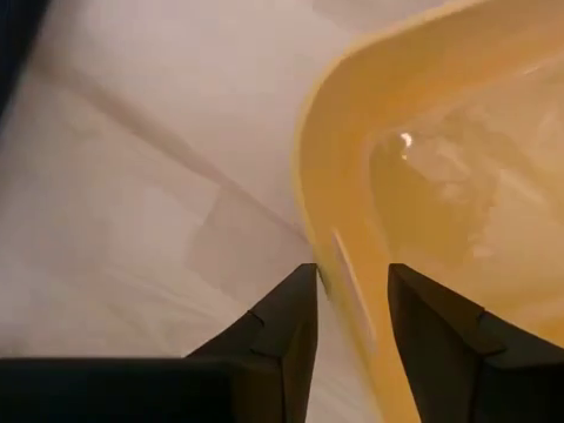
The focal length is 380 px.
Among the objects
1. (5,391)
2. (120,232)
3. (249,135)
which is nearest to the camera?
(5,391)

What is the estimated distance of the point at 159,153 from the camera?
0.663 feet

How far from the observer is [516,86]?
15.1 centimetres

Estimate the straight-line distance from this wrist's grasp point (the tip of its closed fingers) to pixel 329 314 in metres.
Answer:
0.092

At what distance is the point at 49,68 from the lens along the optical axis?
209 mm

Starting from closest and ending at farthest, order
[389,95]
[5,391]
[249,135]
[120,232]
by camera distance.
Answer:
[5,391] → [389,95] → [249,135] → [120,232]

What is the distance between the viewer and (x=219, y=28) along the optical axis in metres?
0.183

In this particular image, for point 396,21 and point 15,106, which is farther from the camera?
point 15,106

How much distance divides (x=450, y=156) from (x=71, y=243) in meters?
0.208

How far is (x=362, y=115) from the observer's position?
0.163 m

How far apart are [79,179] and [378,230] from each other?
0.163 m

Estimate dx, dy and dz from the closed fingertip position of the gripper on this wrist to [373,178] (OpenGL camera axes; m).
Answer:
(0.022, 0.035, -0.063)

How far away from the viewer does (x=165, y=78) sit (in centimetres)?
19.4

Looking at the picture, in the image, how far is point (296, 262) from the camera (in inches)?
7.63

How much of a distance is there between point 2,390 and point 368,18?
174 mm

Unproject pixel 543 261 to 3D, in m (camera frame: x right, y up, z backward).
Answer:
(0.115, -0.022, -0.157)

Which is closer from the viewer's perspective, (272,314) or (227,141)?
(272,314)

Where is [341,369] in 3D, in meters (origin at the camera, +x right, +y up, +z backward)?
(0.032, -0.084, -0.199)

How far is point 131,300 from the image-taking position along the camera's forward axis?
22.3 centimetres

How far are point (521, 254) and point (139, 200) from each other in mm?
190

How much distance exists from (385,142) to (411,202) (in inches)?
1.16

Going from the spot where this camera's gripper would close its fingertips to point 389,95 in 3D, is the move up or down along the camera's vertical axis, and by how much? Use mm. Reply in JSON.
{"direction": "up", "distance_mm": 70}

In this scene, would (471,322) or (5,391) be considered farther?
(471,322)

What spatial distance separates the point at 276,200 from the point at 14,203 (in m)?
0.155

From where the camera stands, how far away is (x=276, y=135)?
185mm

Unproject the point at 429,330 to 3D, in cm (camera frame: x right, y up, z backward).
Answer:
(3.0, -2.4, -7.4)

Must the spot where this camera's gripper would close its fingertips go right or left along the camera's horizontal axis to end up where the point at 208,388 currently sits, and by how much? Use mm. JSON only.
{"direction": "left", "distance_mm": 27}
